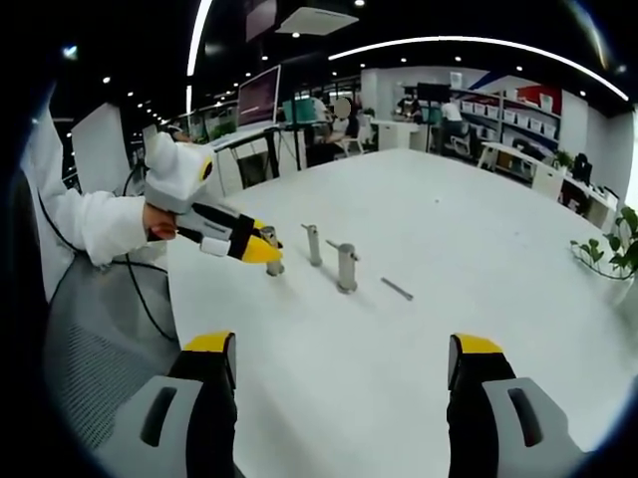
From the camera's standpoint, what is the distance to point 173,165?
0.504 ft

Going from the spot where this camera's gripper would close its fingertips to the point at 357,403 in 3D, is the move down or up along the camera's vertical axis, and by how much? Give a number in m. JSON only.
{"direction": "down", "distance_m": 0.086}

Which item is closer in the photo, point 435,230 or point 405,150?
point 435,230

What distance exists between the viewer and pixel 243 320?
23.7 centimetres

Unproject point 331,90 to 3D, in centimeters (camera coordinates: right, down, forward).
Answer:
(-2.8, -428.3, 475.6)

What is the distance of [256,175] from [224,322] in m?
2.608

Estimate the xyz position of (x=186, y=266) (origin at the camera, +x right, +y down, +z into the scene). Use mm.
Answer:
(-273, 43, 326)

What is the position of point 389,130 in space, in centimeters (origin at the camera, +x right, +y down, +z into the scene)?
(100.9, -200.2, 327.6)

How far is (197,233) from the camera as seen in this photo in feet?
0.633

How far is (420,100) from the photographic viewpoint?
3.242 meters

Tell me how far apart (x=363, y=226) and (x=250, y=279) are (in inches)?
8.88

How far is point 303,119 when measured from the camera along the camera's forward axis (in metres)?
1.751

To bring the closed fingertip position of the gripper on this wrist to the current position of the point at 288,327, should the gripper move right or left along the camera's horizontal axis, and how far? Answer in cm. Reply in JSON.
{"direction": "left", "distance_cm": 5.5}

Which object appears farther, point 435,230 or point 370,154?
point 370,154

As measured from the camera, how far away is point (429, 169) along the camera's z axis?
70.7 cm

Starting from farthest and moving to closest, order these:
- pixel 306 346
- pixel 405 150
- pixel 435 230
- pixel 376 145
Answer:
pixel 376 145 → pixel 405 150 → pixel 435 230 → pixel 306 346

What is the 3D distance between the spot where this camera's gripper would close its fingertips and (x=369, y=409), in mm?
97

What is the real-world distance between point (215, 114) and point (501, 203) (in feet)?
19.445

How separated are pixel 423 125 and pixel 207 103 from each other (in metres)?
5.188

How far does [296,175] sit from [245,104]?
1.563 ft

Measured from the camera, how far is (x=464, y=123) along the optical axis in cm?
407.0

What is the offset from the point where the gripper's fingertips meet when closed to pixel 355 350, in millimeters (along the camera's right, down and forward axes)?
(20, 50, 75)

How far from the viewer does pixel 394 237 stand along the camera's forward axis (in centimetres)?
36.2

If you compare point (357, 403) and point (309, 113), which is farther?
point (309, 113)

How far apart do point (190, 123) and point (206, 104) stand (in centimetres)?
68.2

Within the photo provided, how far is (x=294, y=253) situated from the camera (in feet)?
1.124

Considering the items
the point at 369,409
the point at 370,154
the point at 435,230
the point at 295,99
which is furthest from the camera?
the point at 295,99
